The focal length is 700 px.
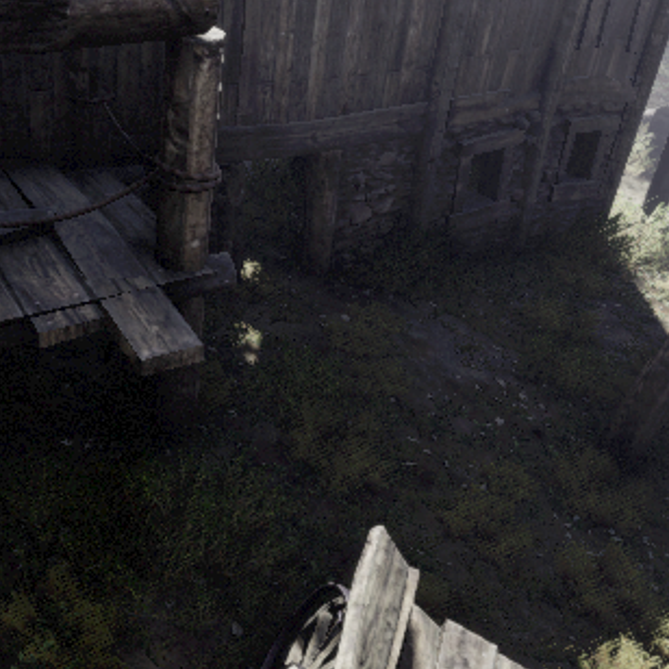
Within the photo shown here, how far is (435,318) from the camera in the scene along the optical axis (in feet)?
32.1

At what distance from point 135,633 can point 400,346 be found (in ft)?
17.5

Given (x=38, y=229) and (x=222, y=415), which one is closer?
(x=38, y=229)

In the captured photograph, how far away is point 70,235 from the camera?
5.45 metres

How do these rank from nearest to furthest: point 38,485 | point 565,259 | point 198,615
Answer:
point 198,615 < point 38,485 < point 565,259

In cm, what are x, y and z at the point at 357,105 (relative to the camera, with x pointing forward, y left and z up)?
(872, -22, 287)

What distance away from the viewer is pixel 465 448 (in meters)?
7.66

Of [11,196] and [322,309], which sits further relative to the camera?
[322,309]

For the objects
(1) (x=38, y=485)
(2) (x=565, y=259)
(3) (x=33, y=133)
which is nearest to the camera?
(1) (x=38, y=485)

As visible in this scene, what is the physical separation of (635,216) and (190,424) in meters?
12.2

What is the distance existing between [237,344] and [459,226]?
4.76 metres

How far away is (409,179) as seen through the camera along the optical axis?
9966mm

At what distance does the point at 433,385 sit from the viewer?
27.7ft

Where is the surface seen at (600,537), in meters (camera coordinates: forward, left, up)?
(7.14, -2.41, -1.89)

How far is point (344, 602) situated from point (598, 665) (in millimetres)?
2588

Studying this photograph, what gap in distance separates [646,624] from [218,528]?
3.54m

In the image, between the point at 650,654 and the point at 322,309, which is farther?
the point at 322,309

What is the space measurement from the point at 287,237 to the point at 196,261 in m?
4.91

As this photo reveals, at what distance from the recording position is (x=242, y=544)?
521 cm

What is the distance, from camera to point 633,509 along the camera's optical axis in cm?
740

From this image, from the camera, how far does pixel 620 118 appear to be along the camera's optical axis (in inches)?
490

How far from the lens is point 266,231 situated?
33.7ft

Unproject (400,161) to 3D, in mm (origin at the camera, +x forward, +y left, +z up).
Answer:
(9650, -817, 2369)
